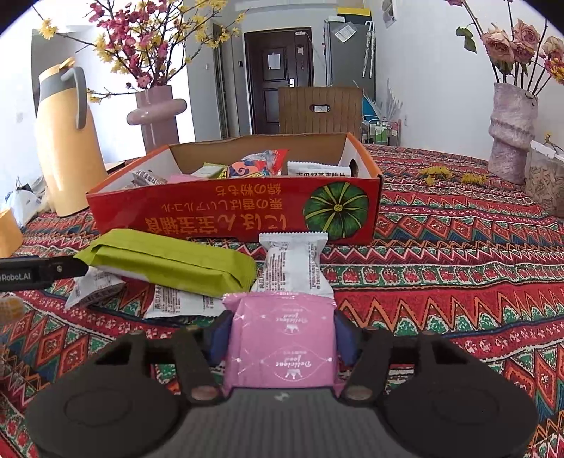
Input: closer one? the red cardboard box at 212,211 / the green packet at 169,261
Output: The green packet
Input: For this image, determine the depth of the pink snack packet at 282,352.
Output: 105 mm
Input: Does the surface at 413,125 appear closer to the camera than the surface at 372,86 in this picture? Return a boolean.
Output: True
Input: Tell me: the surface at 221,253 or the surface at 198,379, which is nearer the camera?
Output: The surface at 198,379
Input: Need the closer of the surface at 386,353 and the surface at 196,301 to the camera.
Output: The surface at 386,353
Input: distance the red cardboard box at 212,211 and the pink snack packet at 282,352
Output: 171 mm
